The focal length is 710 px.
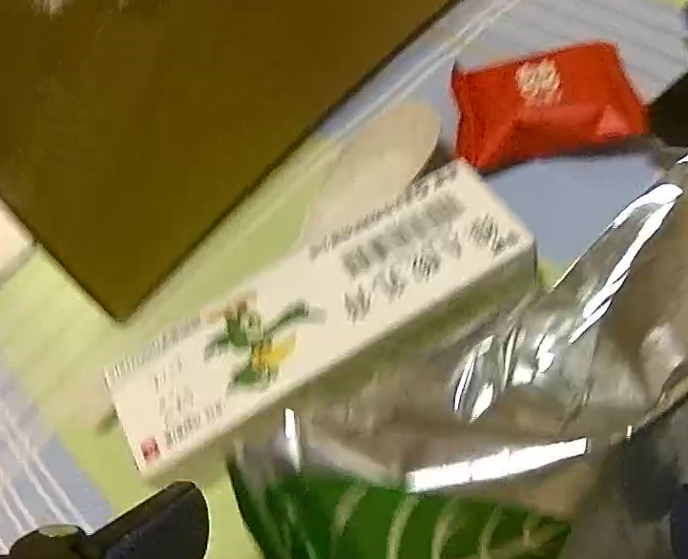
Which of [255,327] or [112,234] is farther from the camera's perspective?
[112,234]

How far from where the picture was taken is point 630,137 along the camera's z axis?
234 millimetres

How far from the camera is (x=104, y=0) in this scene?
0.169 metres

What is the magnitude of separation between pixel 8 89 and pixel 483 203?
13.3 centimetres

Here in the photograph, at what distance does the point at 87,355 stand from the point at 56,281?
39 millimetres

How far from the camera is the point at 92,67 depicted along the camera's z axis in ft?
0.583

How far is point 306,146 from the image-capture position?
265 mm

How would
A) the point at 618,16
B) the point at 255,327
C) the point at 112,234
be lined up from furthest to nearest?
the point at 618,16
the point at 112,234
the point at 255,327

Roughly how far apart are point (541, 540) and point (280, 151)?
176 mm

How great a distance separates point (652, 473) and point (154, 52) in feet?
0.552

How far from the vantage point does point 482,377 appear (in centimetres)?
13.5

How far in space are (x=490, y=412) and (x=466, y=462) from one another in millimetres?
11

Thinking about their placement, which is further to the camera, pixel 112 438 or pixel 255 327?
pixel 112 438

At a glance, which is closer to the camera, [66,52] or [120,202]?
[66,52]

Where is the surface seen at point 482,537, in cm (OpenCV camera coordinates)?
(2.4, 4.6, 12.1)

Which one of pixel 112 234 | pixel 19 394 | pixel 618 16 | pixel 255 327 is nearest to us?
pixel 255 327

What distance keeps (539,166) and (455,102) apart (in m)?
0.037

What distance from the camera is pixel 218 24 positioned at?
0.668 feet

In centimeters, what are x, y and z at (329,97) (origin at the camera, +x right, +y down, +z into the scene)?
(-0.6, -6.9, 26.4)

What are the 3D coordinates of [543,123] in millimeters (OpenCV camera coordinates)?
(65, -52, 225)

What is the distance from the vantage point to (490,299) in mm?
193

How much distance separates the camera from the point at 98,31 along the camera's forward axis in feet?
0.568

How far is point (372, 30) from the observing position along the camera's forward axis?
26.0cm
